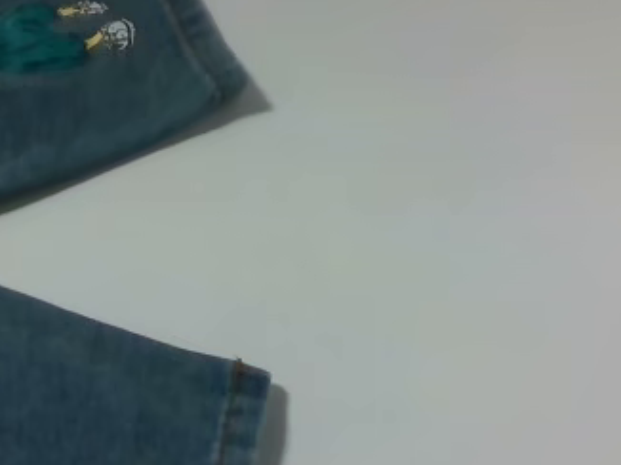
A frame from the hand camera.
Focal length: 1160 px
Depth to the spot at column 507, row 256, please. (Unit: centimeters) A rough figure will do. 50 cm.
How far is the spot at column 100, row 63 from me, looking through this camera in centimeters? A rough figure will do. 56 cm.
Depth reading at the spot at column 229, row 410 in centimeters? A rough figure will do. 43 cm.
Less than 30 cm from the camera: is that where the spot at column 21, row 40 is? No.
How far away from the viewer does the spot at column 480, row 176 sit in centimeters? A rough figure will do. 53 cm.
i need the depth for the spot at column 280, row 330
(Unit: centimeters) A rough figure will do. 46 cm.
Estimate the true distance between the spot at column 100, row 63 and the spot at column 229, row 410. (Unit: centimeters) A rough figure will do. 21 cm.
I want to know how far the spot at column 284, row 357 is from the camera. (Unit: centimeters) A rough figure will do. 45 cm.
